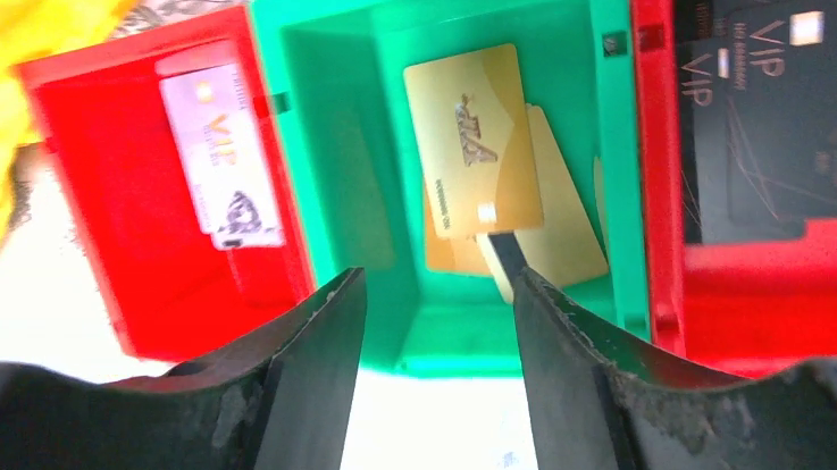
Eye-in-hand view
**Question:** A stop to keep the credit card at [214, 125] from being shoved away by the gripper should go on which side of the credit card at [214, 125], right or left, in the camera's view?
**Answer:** Left

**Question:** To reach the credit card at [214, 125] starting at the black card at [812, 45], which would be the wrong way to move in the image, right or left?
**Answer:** Right

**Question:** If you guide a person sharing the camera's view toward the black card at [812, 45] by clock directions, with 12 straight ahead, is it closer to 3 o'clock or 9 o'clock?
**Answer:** 3 o'clock

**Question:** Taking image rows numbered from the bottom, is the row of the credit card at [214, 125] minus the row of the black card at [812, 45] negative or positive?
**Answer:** Negative

